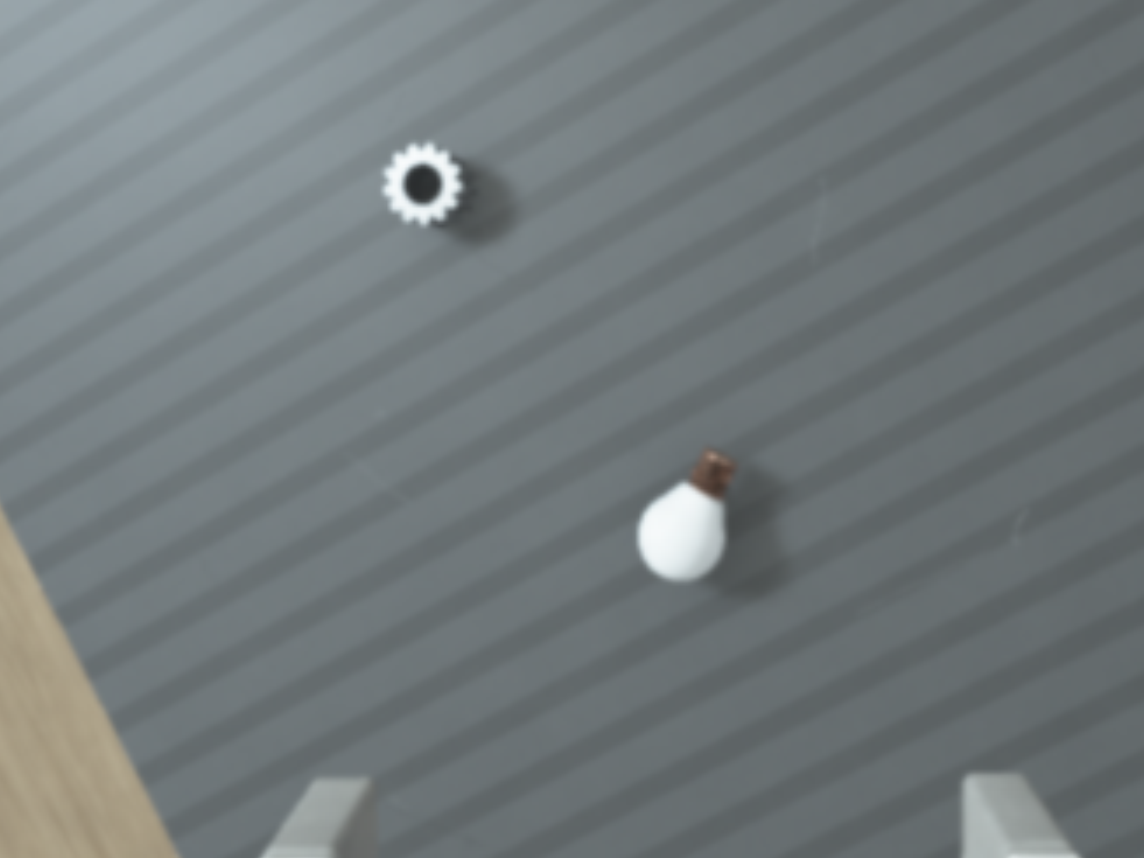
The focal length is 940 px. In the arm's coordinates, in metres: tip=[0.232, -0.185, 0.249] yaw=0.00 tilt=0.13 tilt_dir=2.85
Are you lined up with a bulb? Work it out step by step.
Bulb: pixel (690, 520)
Going straight down, the gripper lands at: (745, 499)
Gap right in the image ~ -0.017 m
Gap up in the image ~ -0.001 m
Image right, in the arm's axes = (cos(yaw), sin(yaw)) = (cos(0.00), sin(0.00)) = (1.000, 0.000)
Image up, in the arm's axes = (-sin(yaw), cos(yaw)) = (0.000, 1.000)
Move = gap right * image right + gap up * image up = -0.017 * (1.000, 0.000) + (-0.001) * (0.000, 1.000) = (-0.017, -0.001) m
Target = tip + move = (0.232, -0.185) + (-0.017, -0.001) = (0.215, -0.186) m
Length of the move = sqrt((-0.017)**2 + (-0.001)**2) = 0.017 m
Lined up (within 0.02 m)? 0.017 < 0.02, so yes
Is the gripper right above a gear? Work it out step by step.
Gear: pixel (414, 180)
Going straight down, the gripper lands at: (745, 499)
Gap right in the image ~ -0.121 m
Gap up in the image ~ 0.115 m
Image right, in the arm's axes = (cos(yaw), sin(yaw)) = (cos(0.00), sin(0.00)) = (1.000, 0.000)
Image up, in the arm's axes = (-sin(yaw), cos(yaw)) = (0.000, 1.000)
Move = gap right * image right + gap up * image up = -0.121 * (1.000, 0.000) + 0.115 * (0.000, 1.000) = (-0.121, 0.115) m
Target = tip + move = (0.232, -0.185) + (-0.121, 0.115) = (0.111, -0.070) m
Length of the move = sqrt((-0.121)**2 + 0.115**2) = 0.167 m
Lined up (within 0.02 m)? 0.167 >= 0.02, so no
